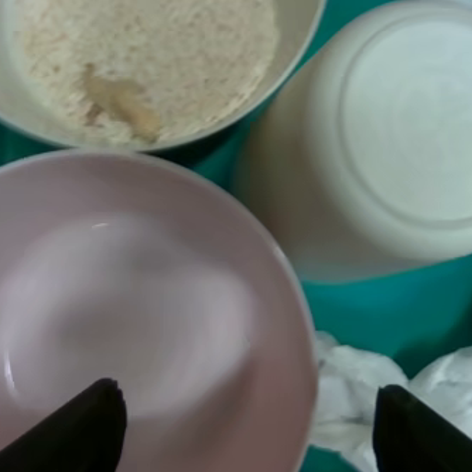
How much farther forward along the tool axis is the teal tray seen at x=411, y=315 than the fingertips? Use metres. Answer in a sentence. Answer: The gripper's remaining advance to be level with the teal tray seen at x=411, y=315 is 0.080 m.
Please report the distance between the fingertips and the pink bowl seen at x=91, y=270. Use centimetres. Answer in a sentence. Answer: The gap from the gripper tips to the pink bowl seen at x=91, y=270 is around 8.6 cm.
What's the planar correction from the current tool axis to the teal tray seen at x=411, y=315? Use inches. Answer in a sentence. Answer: The alignment correction needed for the teal tray seen at x=411, y=315 in the gripper's own frame is 2.5 in right and 1.4 in down.
